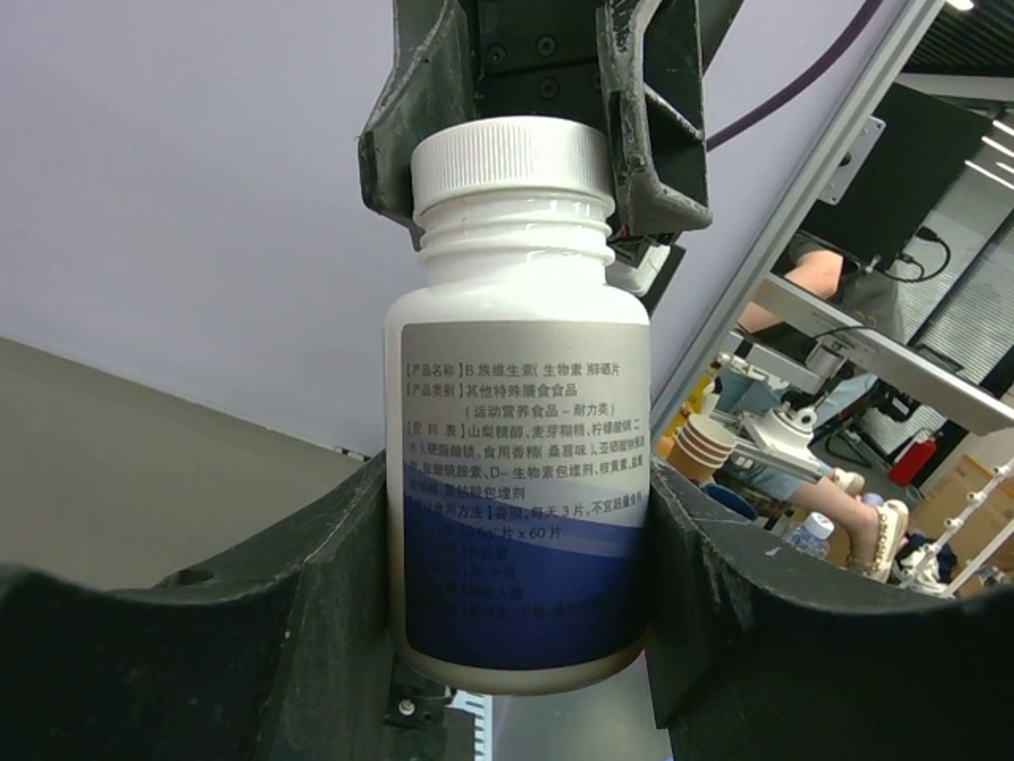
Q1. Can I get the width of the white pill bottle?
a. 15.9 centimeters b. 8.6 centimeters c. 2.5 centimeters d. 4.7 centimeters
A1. d

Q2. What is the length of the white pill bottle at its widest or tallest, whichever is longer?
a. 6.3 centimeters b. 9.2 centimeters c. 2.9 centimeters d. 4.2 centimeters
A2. b

